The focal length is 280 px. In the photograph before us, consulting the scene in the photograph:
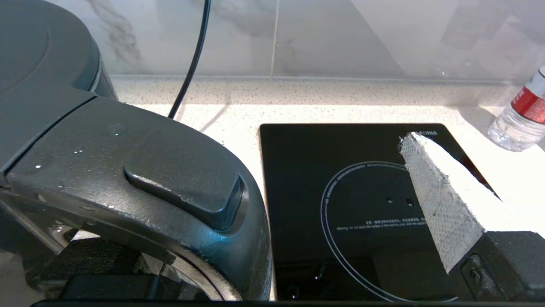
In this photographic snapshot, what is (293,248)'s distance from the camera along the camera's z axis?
29.4 cm

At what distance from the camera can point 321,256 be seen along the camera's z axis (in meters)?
0.291

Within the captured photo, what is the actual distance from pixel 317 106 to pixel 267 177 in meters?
0.177

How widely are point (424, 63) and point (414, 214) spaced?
0.913 ft

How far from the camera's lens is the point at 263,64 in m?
0.433

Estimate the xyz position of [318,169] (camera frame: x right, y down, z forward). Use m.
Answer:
(0.062, 0.022, 0.373)

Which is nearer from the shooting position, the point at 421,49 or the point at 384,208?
the point at 384,208

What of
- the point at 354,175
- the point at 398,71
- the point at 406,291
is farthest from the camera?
the point at 398,71

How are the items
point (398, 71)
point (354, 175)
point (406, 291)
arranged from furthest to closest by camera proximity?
point (398, 71) > point (354, 175) > point (406, 291)

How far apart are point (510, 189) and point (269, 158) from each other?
1.126 ft

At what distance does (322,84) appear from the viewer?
46.6cm

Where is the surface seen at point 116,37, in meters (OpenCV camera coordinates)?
(-0.209, -0.155, 0.373)

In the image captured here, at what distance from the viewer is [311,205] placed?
0.333 metres

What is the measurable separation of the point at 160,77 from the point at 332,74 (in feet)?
0.900

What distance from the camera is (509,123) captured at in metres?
0.419

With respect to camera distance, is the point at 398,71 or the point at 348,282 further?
the point at 398,71

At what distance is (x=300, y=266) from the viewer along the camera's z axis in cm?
28.2

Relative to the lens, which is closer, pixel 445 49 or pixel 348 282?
pixel 348 282

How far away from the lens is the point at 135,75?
0.414 m

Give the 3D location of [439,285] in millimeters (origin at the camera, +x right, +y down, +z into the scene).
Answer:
(170, 135, 279)

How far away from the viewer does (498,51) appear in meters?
0.473

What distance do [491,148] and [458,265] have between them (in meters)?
0.480

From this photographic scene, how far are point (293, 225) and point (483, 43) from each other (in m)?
0.443
